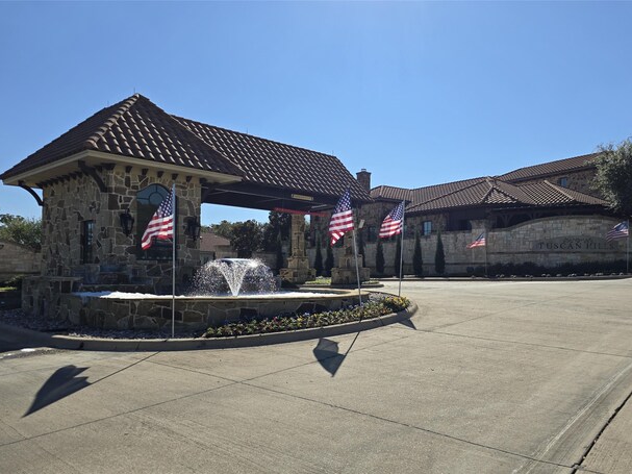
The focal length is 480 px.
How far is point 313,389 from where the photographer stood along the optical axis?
6.00 metres

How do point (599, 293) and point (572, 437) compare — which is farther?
point (599, 293)

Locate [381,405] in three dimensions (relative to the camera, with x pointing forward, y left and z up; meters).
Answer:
(5.33, -0.73, -1.86)

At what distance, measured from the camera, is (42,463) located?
159 inches

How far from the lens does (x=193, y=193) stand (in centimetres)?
1557

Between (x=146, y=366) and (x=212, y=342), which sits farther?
(x=212, y=342)

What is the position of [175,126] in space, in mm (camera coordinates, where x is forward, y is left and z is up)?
(16364, 4768, 3744)

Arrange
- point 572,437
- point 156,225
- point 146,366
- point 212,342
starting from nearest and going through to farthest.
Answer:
1. point 572,437
2. point 146,366
3. point 212,342
4. point 156,225

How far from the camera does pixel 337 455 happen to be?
4.06 metres

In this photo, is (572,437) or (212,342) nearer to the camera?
(572,437)

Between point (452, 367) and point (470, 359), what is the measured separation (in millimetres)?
556

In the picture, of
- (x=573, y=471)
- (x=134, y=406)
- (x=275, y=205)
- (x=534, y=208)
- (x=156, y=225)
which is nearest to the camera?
(x=573, y=471)

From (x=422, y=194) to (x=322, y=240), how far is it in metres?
11.8

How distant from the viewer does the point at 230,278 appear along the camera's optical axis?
51.3 ft

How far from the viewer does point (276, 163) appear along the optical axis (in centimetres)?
2066

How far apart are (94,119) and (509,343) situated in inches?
580

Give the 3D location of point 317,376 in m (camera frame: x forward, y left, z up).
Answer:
(6.61, -0.01, -1.91)

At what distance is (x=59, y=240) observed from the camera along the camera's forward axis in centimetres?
1589

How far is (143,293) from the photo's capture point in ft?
42.8

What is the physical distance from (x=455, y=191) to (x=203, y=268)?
32.5 meters

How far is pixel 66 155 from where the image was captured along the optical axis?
12929mm

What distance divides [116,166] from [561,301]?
43.6 feet

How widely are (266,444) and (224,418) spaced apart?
84 centimetres
